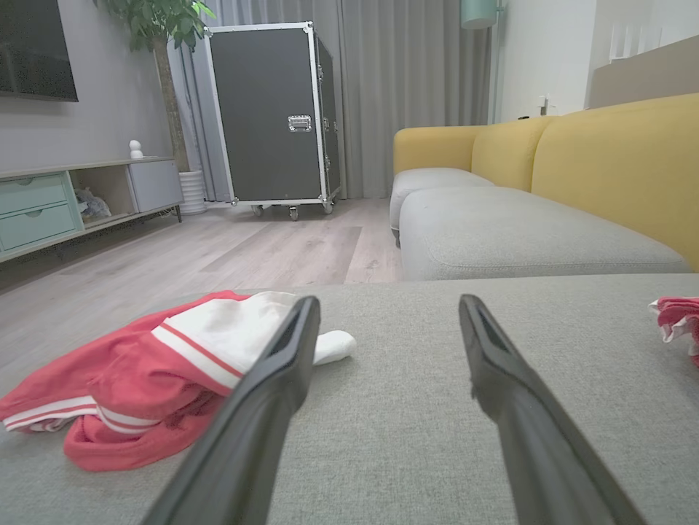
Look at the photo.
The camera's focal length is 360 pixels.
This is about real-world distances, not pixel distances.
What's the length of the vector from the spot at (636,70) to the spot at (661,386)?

about 5.5 ft

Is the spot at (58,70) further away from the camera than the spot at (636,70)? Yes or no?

yes

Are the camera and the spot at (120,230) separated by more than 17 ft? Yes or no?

no

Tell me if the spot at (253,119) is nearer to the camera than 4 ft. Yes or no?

no

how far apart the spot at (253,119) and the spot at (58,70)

about 3.6 ft

